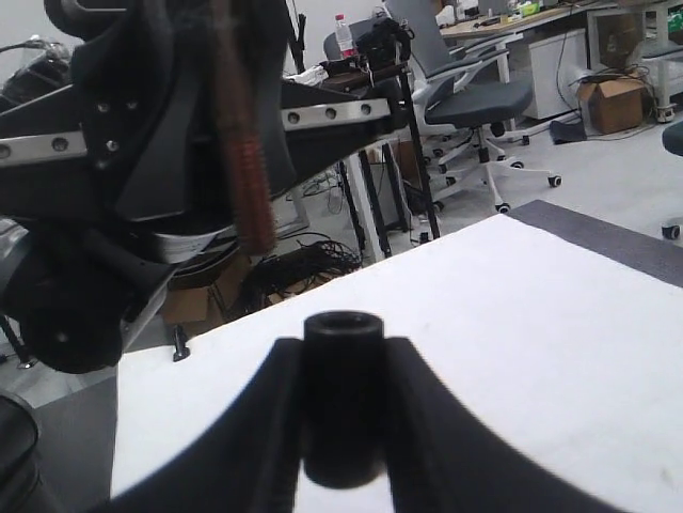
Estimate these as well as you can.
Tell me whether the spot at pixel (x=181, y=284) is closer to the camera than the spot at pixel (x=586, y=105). Yes.
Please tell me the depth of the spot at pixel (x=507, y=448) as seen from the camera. About 0.08 meters.
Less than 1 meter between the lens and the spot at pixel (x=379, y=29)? No.
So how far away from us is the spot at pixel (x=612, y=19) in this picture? About 3.28 meters.
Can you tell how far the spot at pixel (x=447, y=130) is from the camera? About 2.66 meters.
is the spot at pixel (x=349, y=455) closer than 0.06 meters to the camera No.
